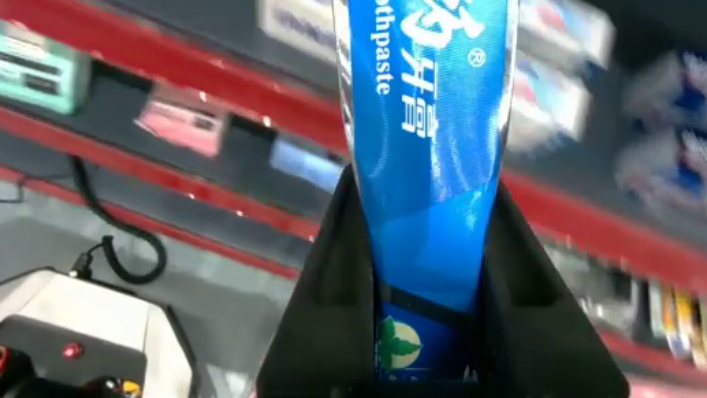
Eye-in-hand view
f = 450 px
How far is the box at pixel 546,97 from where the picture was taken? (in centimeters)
Close to 27.8 centimeters.

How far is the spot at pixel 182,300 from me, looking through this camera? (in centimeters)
113.7 centimeters, roughly.

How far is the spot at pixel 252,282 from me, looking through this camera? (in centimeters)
It's roughly 115.9 centimeters from the lens.

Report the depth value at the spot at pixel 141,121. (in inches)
Its depth is about 26.2 inches.

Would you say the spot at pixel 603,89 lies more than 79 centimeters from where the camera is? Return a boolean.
False

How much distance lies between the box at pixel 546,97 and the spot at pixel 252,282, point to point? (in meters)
Looks like 0.998 meters.

